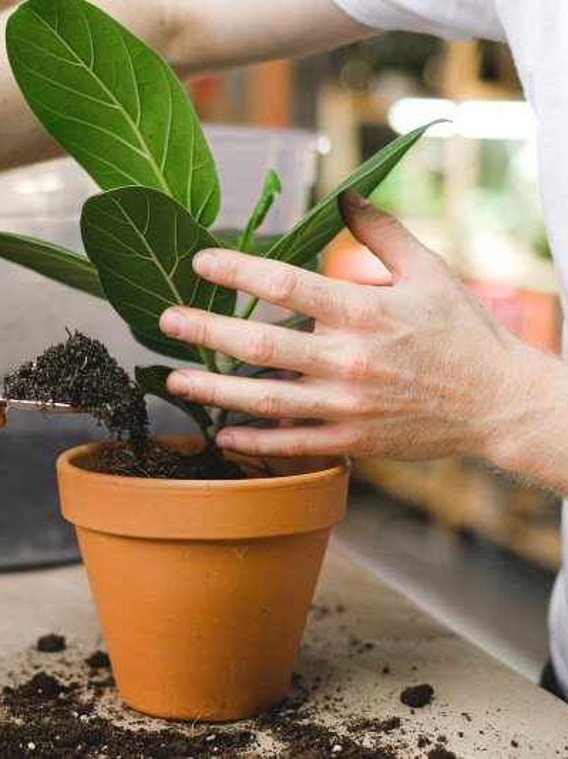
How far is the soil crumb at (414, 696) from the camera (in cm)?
87.0
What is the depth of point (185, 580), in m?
0.825
